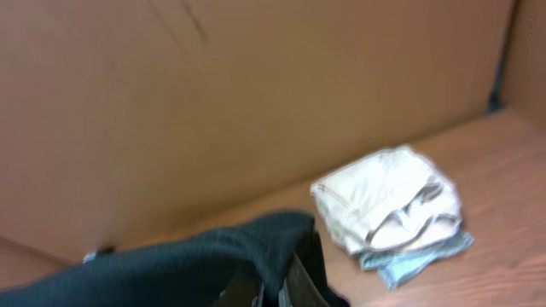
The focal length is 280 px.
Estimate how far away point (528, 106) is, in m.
0.70
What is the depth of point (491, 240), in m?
0.55
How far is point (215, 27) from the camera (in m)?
0.51
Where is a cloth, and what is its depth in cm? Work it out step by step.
Pixel: (387, 200)
Edge pixels: (329, 228), (449, 180)
Span in the image = sqrt((449 - 329)**2 + (228 - 180)**2) = 129 px
Actual span ~ 28.5 cm
Distance from the camera = focal length * actual span / span in the image = 280 * 28.5 / 129 = 61.9 cm
